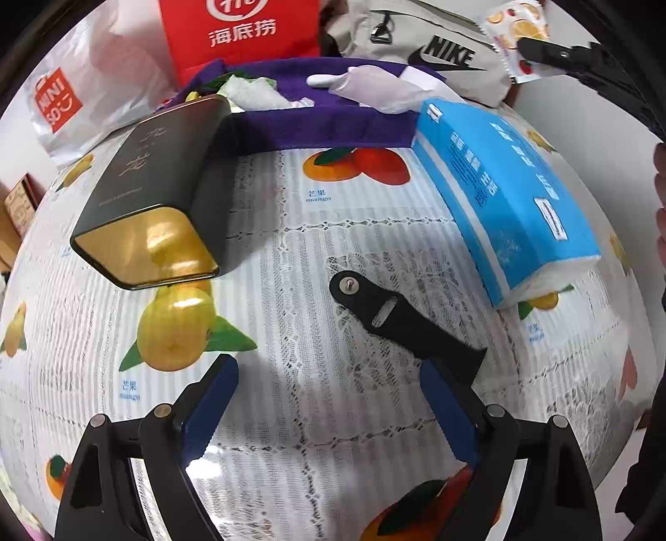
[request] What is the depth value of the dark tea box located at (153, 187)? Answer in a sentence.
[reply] I'd estimate 3.3 inches.
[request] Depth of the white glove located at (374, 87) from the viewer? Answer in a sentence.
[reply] The depth is 7.4 inches.
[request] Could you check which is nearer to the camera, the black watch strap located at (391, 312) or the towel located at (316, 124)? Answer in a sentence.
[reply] The black watch strap is closest.
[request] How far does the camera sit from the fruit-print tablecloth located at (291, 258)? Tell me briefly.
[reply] Close to 5.6 inches.
